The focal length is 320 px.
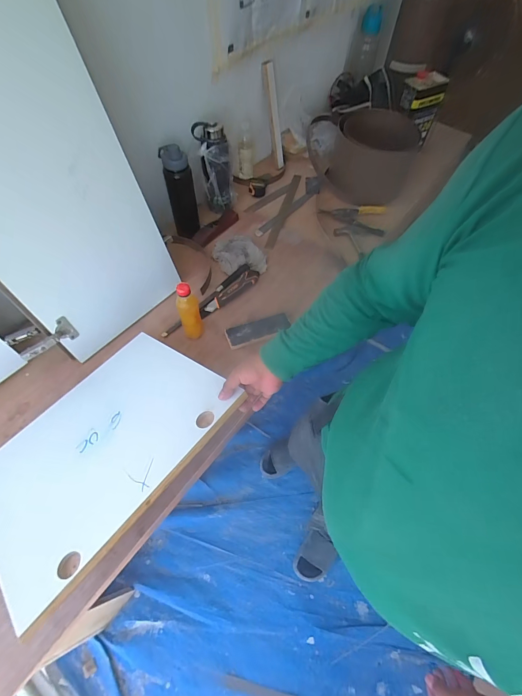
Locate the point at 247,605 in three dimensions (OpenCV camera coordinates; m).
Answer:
(-0.044, 0.885, 1.075)

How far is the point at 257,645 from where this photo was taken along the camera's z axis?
1.020 meters

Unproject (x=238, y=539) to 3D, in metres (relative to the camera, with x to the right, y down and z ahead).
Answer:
(-0.083, 0.713, 1.176)

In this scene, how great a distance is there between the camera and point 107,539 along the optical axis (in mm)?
491

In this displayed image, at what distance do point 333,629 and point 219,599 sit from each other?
0.396 meters

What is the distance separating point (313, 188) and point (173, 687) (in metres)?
1.734

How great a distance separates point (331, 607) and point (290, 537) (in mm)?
250

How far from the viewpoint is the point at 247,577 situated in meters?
1.113

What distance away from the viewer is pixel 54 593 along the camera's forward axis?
450 mm

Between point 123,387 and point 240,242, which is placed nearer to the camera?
point 123,387

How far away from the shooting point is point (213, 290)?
3.146 ft

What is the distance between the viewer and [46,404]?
2.570ft

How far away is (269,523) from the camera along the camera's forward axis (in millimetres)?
1203

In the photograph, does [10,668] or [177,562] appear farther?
[177,562]

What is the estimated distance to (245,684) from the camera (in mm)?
978

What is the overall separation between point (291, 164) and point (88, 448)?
1.238m

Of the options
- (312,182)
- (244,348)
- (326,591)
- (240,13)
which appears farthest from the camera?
(312,182)

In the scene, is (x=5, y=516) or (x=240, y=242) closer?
(x=5, y=516)

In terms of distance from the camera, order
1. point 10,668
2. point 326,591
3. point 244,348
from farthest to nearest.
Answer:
point 326,591
point 244,348
point 10,668

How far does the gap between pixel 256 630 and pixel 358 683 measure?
0.352m

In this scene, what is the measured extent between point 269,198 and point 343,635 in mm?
1538

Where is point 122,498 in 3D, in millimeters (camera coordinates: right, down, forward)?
(-225, 247, 527)

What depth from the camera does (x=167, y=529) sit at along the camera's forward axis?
1.184m
